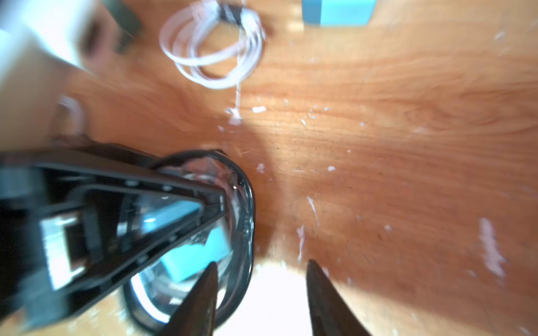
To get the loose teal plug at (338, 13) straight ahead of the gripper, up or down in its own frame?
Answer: up
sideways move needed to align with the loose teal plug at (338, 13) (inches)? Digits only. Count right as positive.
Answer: 1.9
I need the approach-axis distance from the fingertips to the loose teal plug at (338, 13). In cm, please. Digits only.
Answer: 9.0
